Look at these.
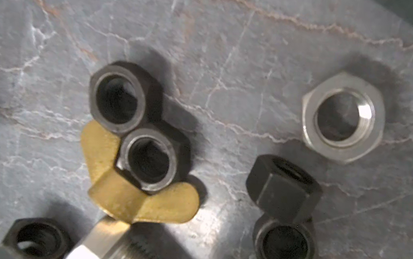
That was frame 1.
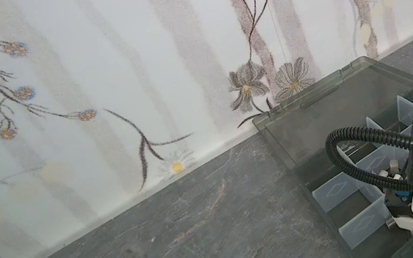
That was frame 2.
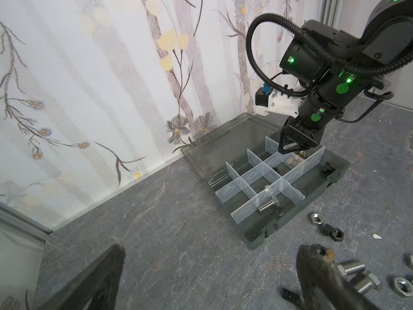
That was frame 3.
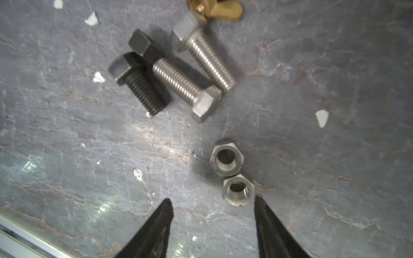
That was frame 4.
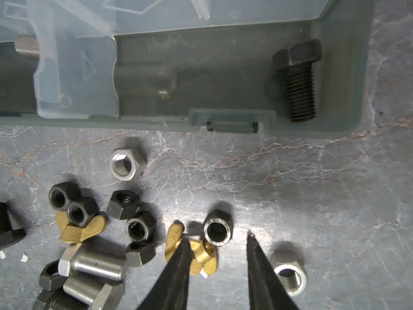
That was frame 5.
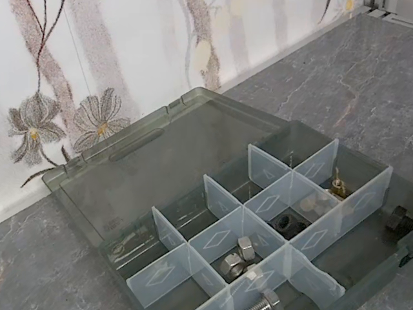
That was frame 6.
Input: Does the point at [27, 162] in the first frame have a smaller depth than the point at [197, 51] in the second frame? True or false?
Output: true
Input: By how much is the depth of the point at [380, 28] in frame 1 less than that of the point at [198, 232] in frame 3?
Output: 0.332 m
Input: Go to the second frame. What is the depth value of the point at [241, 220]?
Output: 0.503 m
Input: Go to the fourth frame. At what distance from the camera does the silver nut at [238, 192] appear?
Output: 0.122 m
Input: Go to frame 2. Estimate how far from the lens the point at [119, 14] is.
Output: 0.520 m
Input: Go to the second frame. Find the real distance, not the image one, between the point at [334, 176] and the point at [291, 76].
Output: 0.271 m
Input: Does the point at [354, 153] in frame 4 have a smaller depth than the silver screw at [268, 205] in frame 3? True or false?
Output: true
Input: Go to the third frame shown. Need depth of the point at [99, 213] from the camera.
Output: 0.522 m
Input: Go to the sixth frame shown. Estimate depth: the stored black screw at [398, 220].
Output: 0.500 m
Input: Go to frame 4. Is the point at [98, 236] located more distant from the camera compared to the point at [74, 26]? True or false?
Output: true
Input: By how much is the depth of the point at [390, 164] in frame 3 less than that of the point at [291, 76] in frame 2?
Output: 0.221 m
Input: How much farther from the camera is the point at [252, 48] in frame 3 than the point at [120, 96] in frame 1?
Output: 0.507 m
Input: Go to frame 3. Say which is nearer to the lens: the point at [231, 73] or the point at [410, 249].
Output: the point at [410, 249]
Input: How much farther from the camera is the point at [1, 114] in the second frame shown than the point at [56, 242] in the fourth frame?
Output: 0.408 m
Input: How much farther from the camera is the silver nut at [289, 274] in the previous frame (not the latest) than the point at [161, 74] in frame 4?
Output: 0.028 m
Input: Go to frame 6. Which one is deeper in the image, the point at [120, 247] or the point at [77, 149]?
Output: the point at [77, 149]
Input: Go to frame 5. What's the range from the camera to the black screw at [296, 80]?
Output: 0.098 m
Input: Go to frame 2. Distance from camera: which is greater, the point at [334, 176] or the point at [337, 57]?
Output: the point at [337, 57]
